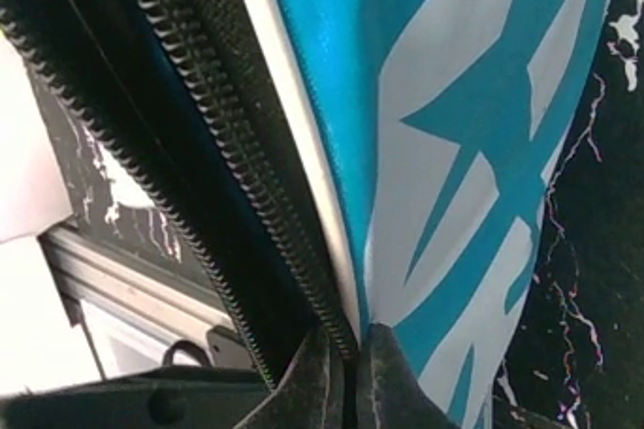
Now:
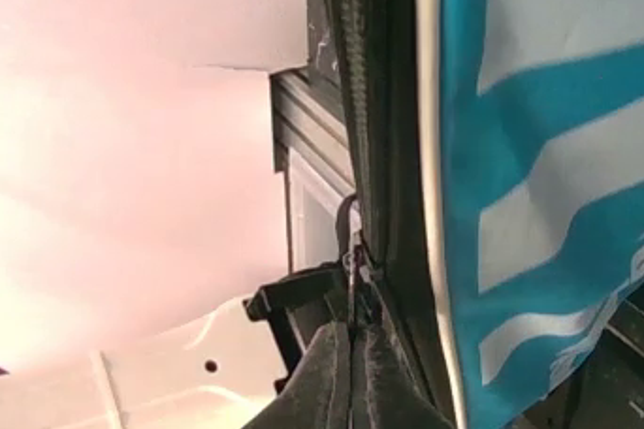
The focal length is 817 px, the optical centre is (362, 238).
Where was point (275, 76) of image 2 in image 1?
[44, 235]
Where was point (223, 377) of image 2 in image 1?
out of view
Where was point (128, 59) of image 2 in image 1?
out of view
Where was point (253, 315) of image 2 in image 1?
out of view
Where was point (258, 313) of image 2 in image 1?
out of view
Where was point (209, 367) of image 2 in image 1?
out of view
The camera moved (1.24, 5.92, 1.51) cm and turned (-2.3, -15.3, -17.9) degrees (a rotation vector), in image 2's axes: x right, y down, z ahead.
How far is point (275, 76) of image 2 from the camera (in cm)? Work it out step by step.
Match in image 1: (44, 235)
Lens distortion: small
Without the rotation = (44, 235) rotated by (2.3, 15.3, 17.9) degrees = (293, 144)
Disparity in y = 144 - 76 = 68 px
Pixels from centre = 144 - 238 = -94 px
Depth = (focal length * move down - pixels from centre * move ahead) / disparity = (817 * 5.92 - (-94) * 1.51) / 68 = (4836.64 - (-141.94)) / 68 = 4978.58 / 68 = 73.2 cm
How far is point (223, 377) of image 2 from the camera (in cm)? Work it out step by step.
Match in image 1: out of view, so can't triangulate
Estimated depth ≈ 41.2 cm
